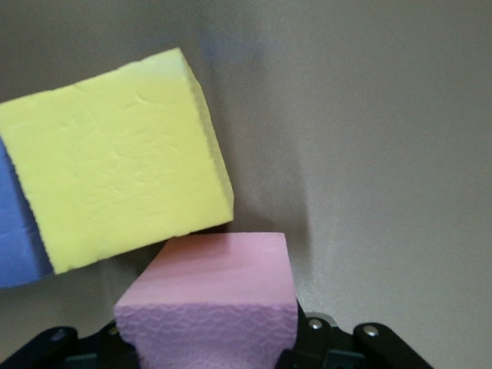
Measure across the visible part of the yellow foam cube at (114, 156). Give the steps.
Real size ≈ 5.9 cm
Edges: (90, 79), (143, 246)
Apparent size = √((143 - 90)² + (246 - 79)²) = 175 px
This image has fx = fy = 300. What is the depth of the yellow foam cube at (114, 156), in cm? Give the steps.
Depth = focal length × real size / apparent size = 300 × 5.9 / 175 = 10.1 cm
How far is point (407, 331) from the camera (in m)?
0.174
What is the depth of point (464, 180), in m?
0.166
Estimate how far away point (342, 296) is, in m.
0.170
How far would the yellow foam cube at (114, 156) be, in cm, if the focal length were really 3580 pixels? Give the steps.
Depth = focal length × real size / apparent size = 3580 × 5.9 / 175 = 120.7 cm
